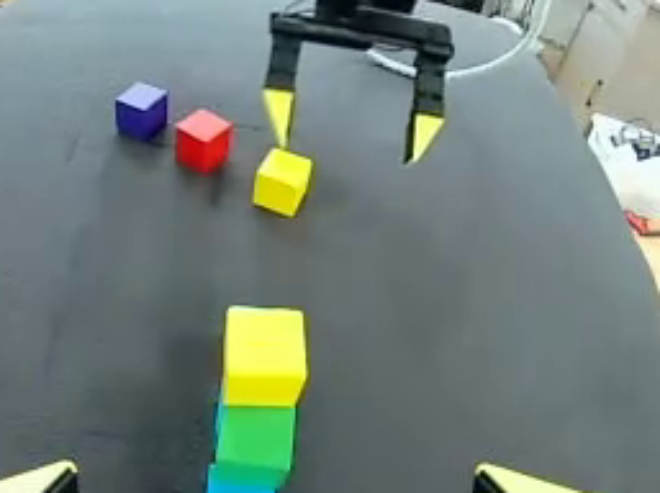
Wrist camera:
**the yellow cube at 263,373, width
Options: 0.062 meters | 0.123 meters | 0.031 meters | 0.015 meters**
0.031 meters

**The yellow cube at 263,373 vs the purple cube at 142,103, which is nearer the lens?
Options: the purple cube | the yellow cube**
the yellow cube

